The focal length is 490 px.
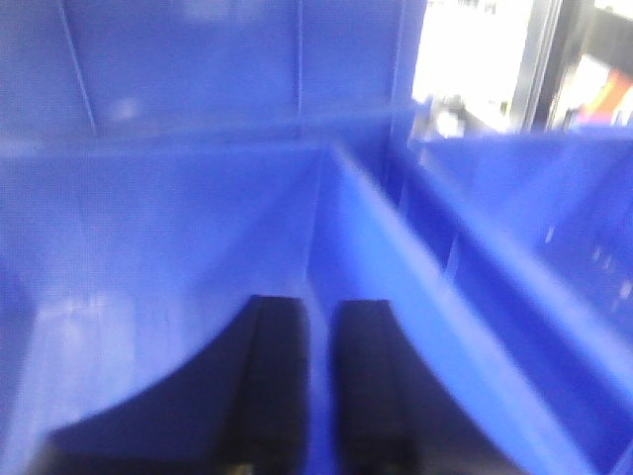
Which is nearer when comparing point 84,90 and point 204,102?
point 84,90

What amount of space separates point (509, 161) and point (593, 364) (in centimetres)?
31.2

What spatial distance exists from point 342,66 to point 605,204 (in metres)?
0.395

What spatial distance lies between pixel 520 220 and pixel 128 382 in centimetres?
47.0

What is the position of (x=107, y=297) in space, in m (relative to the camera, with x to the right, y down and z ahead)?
(-0.192, 0.080, 0.485)

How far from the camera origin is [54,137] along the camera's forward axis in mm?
435

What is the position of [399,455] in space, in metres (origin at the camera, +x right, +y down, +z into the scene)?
(0.013, 0.032, 0.066)

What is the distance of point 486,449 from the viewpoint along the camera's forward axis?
6.7 cm

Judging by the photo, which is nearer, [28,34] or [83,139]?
[28,34]

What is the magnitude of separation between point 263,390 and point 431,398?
0.089 ft

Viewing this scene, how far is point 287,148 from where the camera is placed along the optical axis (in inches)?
18.37

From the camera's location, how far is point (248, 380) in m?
0.081

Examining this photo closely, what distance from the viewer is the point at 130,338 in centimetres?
45.5

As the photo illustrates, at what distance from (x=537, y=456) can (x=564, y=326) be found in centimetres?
9.9

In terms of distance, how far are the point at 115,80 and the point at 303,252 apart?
0.246 metres

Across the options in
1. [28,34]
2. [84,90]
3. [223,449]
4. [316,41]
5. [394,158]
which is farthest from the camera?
[394,158]

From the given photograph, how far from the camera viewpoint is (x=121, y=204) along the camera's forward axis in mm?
445

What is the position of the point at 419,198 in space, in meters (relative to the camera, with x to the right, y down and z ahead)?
(0.109, -0.016, 0.459)

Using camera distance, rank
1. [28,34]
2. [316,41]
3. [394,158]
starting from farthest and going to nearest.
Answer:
[394,158]
[316,41]
[28,34]

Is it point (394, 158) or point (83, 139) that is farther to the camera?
point (394, 158)

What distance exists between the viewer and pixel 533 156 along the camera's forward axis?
555 mm

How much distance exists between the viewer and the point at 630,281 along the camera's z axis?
61.2 cm

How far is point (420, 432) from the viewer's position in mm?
69
